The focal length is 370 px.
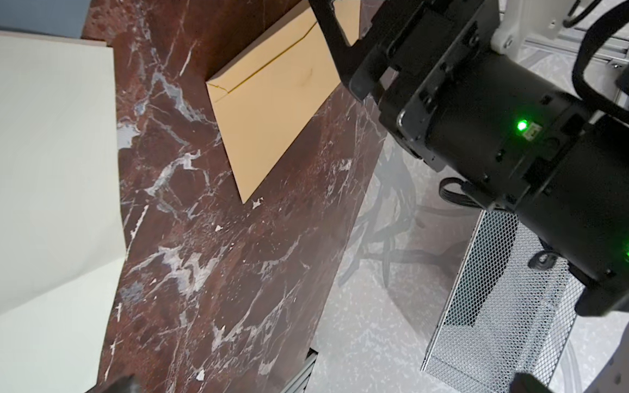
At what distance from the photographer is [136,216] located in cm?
20.7

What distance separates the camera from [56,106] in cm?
14.5

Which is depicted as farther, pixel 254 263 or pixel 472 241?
pixel 472 241

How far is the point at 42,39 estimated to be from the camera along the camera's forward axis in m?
0.134

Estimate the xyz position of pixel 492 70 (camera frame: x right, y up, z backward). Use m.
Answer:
(0.084, 0.056, -0.170)

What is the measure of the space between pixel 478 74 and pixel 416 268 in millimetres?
627

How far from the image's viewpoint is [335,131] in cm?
43.8

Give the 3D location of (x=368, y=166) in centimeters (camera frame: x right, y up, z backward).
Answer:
(9.5, 5.1, -64.4)

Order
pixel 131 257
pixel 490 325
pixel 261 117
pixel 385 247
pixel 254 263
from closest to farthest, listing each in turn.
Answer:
pixel 131 257 → pixel 261 117 → pixel 254 263 → pixel 490 325 → pixel 385 247

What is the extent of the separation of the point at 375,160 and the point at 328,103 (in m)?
0.307

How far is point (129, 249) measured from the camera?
8.31 inches

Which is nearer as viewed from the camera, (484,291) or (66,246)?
(66,246)

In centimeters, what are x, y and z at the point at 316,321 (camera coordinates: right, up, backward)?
(0.5, -22.1, -70.1)

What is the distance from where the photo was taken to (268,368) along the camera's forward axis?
0.528 meters

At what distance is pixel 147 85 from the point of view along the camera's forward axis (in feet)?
0.600

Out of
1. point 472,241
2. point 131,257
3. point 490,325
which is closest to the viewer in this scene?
point 131,257

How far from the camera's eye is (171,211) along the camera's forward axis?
23.1cm

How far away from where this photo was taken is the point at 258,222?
34.3 cm

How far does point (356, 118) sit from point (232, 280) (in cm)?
27.0

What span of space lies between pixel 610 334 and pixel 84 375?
0.788 m

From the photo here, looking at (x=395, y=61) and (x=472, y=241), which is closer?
(x=395, y=61)

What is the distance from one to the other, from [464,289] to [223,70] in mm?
543

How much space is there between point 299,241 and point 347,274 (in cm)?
36.7
